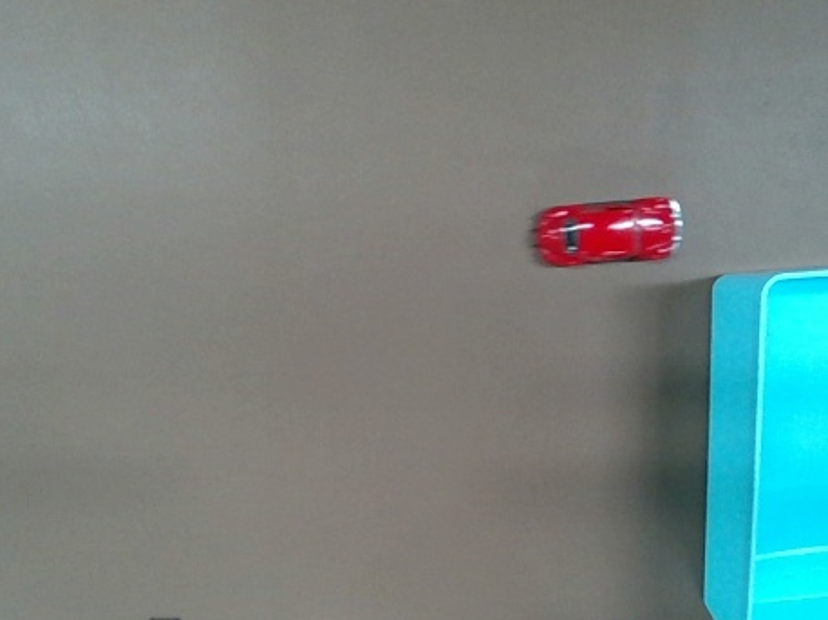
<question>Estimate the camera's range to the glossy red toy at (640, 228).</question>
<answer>around 0.536m</answer>
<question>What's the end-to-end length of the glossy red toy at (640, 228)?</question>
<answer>around 0.114m</answer>
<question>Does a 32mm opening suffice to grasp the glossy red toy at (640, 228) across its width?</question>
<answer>no</answer>
